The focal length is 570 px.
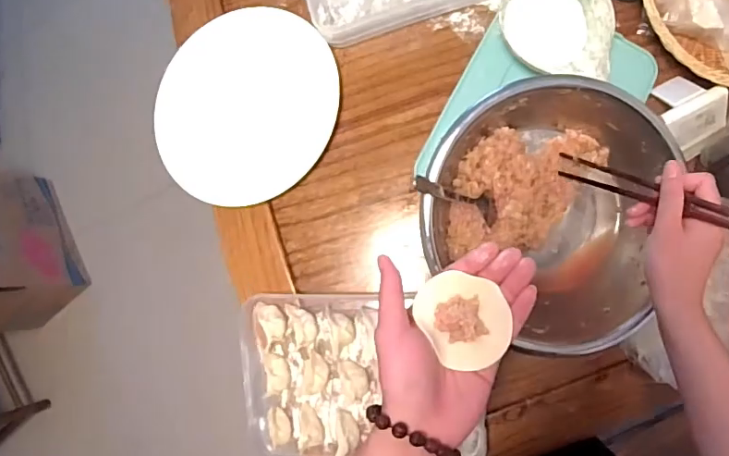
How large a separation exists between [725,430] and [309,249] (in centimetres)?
48.2

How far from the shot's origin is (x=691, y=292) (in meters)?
0.416

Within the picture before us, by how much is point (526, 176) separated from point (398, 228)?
0.517ft

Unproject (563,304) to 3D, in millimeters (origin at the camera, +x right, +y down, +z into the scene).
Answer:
(219, 86, 601)

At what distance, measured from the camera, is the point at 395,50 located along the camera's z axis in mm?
666

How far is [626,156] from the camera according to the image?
56.5cm

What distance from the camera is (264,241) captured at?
0.682 meters

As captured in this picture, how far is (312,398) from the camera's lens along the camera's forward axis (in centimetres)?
66.8

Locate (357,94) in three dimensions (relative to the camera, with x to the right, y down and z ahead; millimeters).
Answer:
(-12, -159, 672)

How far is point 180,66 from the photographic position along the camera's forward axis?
68.6 cm

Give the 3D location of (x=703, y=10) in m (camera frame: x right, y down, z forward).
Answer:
(0.389, -0.269, 0.556)

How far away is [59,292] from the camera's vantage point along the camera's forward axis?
1522 mm

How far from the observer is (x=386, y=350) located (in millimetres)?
387

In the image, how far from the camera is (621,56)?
0.619m
